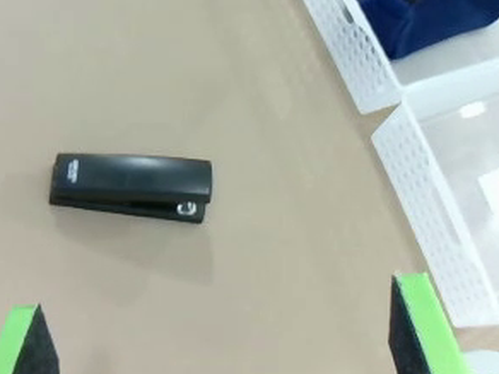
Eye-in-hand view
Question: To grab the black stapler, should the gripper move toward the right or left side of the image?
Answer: Left.

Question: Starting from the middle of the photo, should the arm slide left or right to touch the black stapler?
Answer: Left.

